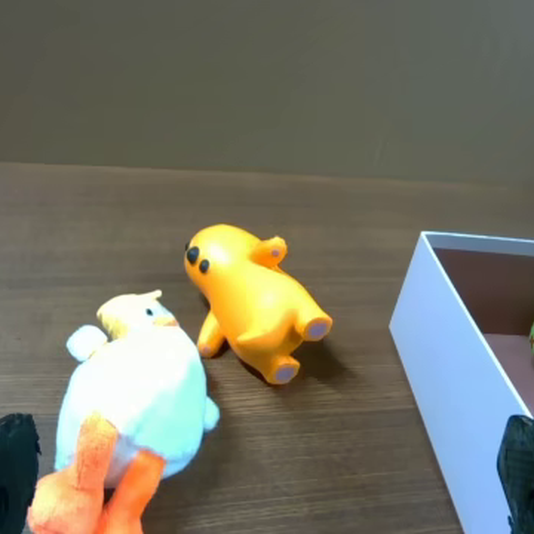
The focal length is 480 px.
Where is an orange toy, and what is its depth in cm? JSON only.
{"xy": [264, 316], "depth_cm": 30.6}
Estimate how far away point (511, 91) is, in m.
0.614
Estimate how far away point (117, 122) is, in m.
0.560
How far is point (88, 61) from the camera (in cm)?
51.7
